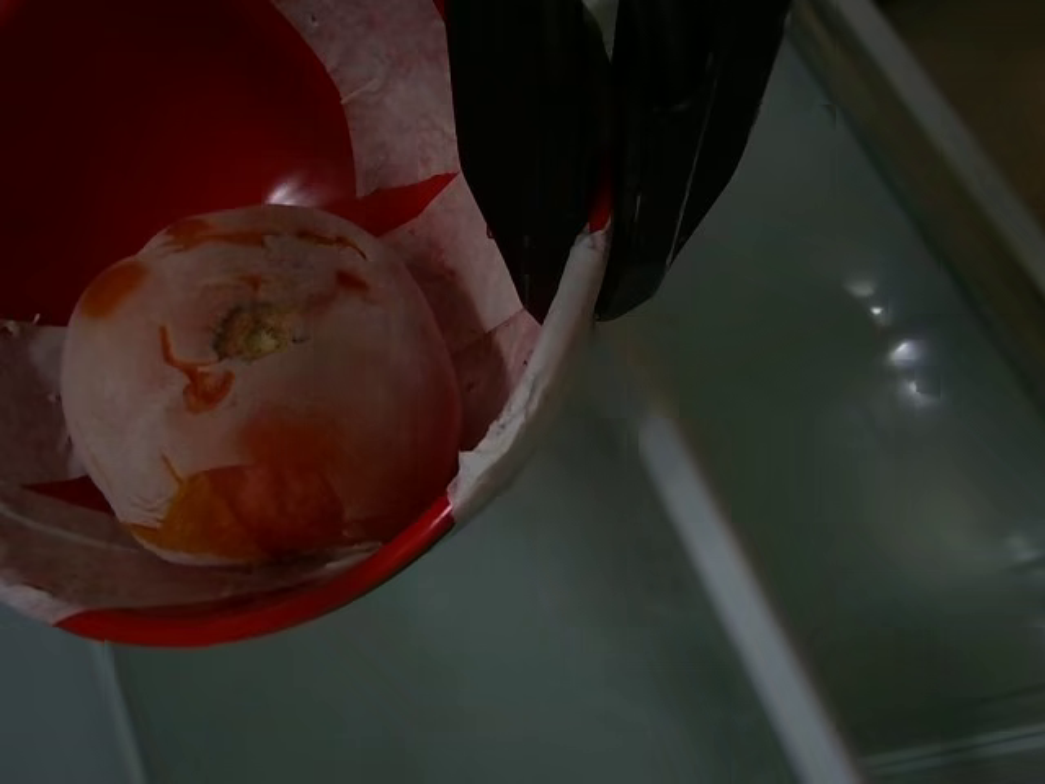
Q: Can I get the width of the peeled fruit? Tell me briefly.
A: The span of the peeled fruit from edge to edge is 63 millimeters.
